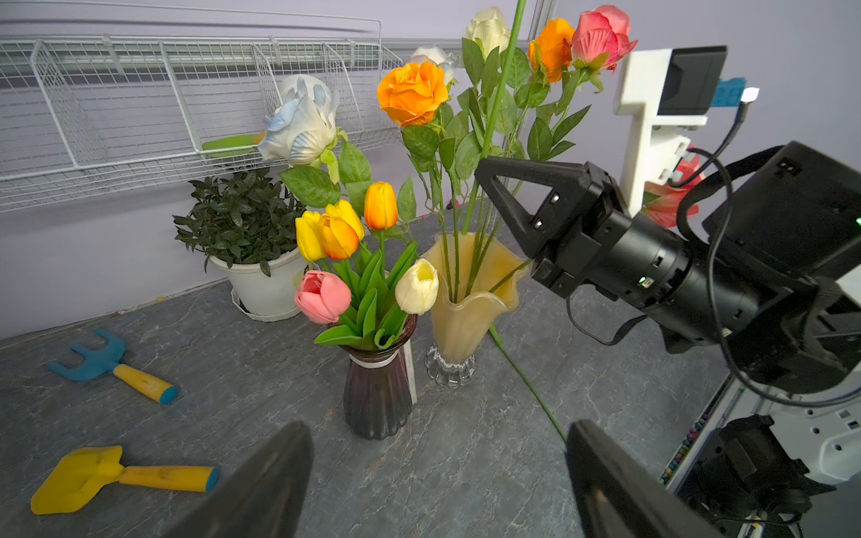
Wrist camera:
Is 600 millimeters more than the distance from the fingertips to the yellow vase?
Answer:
yes
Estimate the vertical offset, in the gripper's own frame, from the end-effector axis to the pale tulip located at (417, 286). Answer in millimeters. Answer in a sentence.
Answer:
The up/down move of the end effector in its own frame that lines it up with the pale tulip located at (417, 286) is 30 millimeters down.
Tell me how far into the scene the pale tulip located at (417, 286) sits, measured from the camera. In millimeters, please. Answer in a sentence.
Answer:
The estimated depth of the pale tulip located at (417, 286) from the camera is 231 millimeters.
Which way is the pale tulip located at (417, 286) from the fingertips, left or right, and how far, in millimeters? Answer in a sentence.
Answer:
Taken left-right from the claw, the pale tulip located at (417, 286) is located 13 millimeters left.
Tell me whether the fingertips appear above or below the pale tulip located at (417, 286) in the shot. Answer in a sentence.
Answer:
The fingertips appear below the pale tulip located at (417, 286) in the shot.
